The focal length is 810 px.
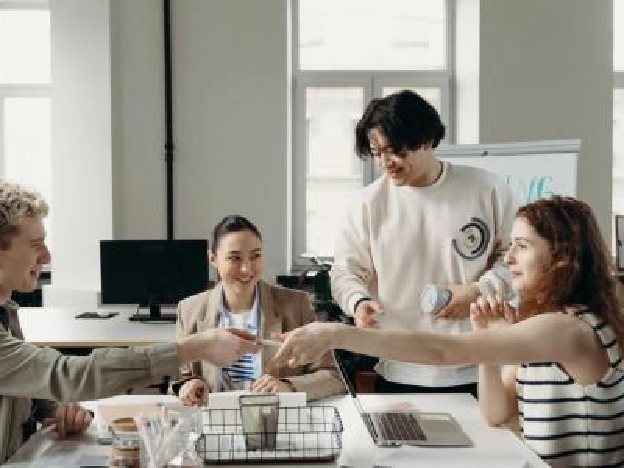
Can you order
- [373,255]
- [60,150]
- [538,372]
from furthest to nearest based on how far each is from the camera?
[60,150]
[373,255]
[538,372]

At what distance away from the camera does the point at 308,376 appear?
94.7 inches

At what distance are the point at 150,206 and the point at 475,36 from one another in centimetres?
249

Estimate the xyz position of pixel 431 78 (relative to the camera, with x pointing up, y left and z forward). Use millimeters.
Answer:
(1133, -867, 6012)

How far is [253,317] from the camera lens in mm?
2716

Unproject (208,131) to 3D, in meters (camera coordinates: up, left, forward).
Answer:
(0.70, 0.71, 5.58)

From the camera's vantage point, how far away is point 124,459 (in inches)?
63.4

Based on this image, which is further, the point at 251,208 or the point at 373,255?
the point at 251,208

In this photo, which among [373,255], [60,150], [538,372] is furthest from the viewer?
[60,150]

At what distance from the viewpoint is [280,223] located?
558 centimetres

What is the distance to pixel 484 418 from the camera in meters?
2.13

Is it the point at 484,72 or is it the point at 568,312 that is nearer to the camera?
the point at 568,312

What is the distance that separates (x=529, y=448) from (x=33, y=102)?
5.17m

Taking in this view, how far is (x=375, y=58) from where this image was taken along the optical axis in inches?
238

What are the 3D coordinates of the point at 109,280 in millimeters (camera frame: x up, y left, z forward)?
(-242, 1062, 4226)

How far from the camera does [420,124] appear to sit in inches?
94.6

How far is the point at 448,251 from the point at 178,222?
3.43 metres

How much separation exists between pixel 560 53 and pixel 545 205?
3.95 meters

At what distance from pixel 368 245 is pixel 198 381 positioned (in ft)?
2.17

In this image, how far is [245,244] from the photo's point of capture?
276 cm

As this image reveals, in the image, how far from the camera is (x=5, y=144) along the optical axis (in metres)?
6.09

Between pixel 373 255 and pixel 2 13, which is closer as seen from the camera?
pixel 373 255

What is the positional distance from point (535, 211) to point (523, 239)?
0.07 meters
